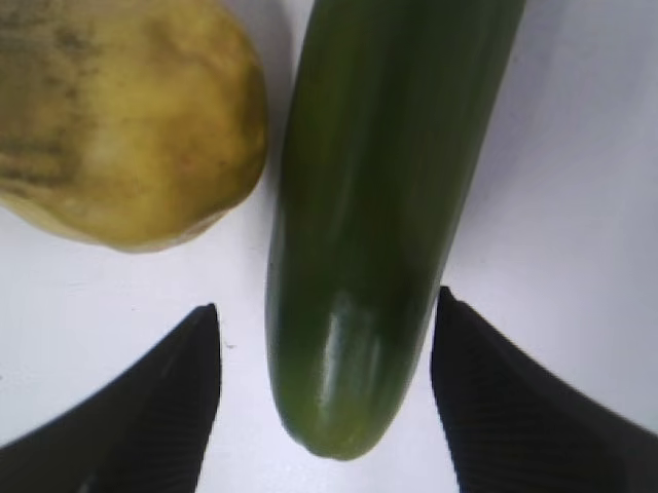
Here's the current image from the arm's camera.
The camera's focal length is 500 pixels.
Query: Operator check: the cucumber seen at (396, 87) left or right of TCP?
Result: right
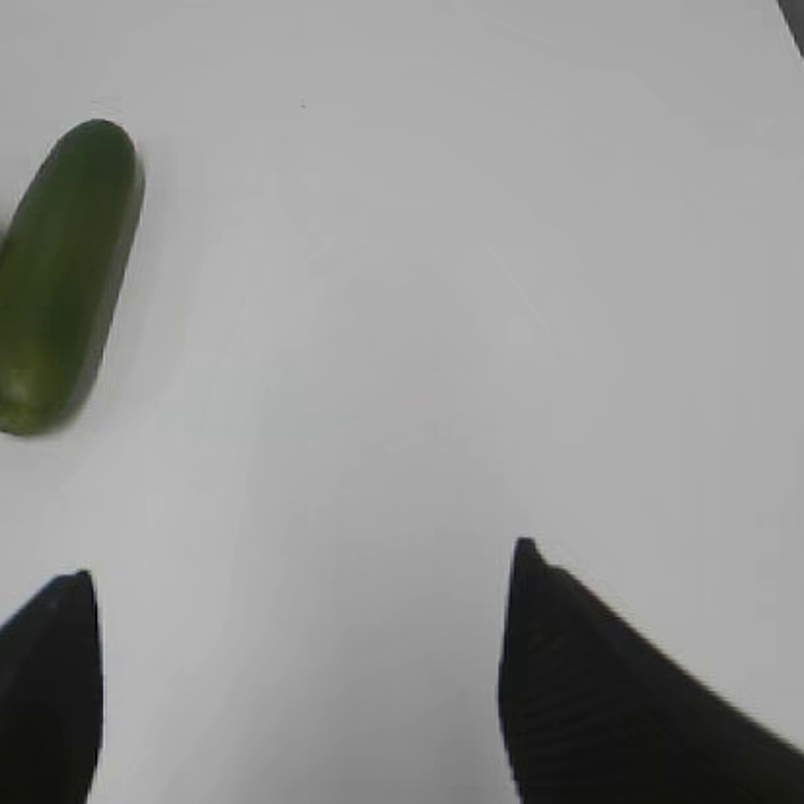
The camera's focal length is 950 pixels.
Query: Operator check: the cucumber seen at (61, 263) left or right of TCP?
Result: left
